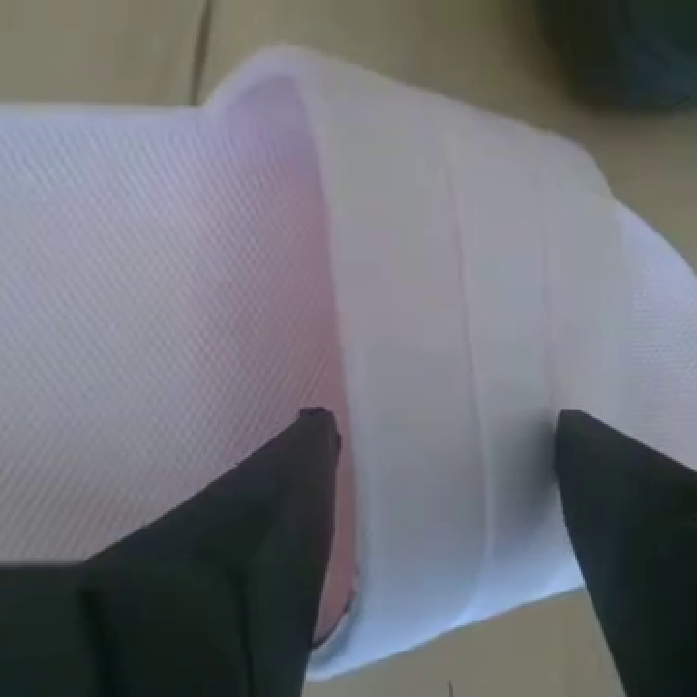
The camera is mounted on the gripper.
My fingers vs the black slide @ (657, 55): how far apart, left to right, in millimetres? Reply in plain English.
The side-to-side move that centers the gripper on the black slide @ (657, 55) is 58 millimetres to the right.
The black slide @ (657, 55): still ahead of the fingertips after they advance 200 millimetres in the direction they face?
No.
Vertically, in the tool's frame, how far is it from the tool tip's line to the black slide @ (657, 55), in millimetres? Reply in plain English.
The vertical component of the black slide @ (657, 55)'s offset from the gripper axis, in the wrist image, is 71 millimetres up.
